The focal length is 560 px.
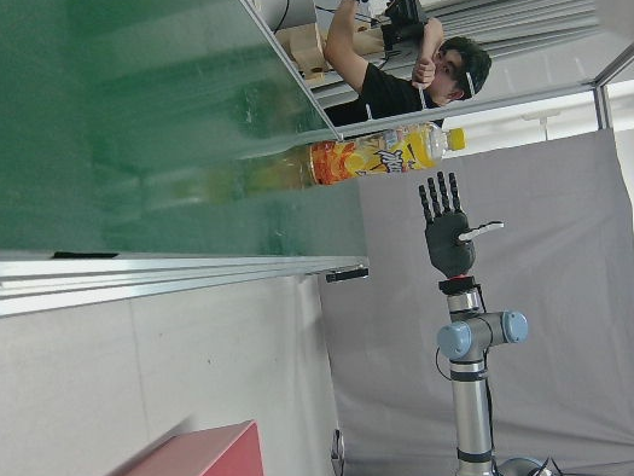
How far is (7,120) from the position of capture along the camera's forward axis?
188 mm

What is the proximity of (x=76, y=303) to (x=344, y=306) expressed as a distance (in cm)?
156.4

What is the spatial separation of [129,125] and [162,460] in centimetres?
45.2

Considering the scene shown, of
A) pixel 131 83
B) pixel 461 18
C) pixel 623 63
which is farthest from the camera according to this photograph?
pixel 461 18

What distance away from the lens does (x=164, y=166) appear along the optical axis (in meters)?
0.31

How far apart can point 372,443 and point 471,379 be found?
0.63 m

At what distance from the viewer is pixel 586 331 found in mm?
1633

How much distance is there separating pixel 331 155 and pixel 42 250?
66.6cm

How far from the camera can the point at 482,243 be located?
1.69 m

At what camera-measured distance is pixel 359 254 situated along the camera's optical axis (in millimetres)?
1294

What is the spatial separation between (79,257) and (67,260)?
0.01m

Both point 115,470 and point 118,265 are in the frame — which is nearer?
point 118,265

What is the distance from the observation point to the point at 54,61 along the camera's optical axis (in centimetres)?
21.9

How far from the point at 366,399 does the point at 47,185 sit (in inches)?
64.89

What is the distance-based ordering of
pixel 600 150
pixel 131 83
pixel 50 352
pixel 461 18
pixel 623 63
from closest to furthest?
pixel 131 83 < pixel 50 352 < pixel 623 63 < pixel 600 150 < pixel 461 18

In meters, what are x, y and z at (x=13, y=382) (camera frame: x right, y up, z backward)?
(-0.246, -0.117, -0.443)

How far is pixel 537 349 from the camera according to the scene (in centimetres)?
165.3

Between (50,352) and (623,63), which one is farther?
(623,63)

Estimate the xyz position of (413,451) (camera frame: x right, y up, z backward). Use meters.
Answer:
(0.298, -0.658, -1.705)

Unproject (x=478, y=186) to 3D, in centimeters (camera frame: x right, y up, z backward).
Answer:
(48.8, 15.4, -169.8)

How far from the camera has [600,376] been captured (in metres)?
1.62

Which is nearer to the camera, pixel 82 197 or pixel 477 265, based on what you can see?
pixel 82 197

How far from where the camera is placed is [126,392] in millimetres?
603
